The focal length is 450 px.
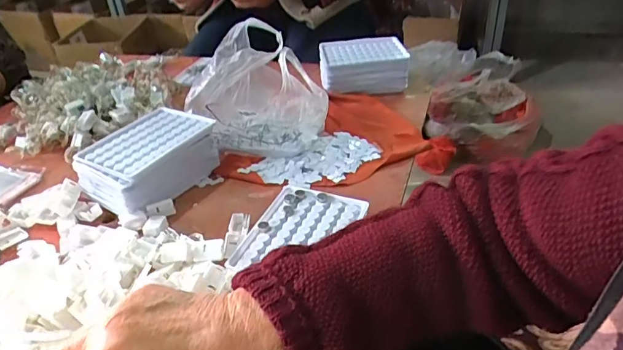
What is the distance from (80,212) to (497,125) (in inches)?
49.28

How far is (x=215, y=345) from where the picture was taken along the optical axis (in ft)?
0.85

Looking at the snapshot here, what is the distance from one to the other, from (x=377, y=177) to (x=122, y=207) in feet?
0.92

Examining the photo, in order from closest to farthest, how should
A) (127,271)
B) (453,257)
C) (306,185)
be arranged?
1. (453,257)
2. (127,271)
3. (306,185)

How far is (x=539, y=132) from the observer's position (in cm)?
150.1

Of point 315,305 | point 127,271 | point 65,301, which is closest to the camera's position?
point 315,305

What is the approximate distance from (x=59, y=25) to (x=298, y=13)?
6.012 feet

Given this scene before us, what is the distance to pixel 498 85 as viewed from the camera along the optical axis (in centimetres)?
146.4

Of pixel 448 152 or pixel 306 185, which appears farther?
pixel 448 152

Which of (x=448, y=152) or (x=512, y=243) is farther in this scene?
(x=448, y=152)

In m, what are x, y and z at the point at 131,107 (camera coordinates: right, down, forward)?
(-0.253, -0.096, 0.627)

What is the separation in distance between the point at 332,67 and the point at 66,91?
1.304 feet

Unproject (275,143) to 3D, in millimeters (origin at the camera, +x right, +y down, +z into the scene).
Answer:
(-45, -39, 552)

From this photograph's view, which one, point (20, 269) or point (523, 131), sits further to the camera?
point (523, 131)

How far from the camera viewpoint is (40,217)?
47.6cm

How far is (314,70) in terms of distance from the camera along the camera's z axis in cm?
83.3

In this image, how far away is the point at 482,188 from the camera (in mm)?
322

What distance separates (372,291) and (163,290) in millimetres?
134

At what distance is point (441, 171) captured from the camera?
1.48 meters

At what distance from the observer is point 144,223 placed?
1.515 ft

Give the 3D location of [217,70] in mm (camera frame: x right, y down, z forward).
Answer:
(-119, -133, 566)

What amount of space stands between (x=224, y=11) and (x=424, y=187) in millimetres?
748

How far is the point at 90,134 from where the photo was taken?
0.60 metres
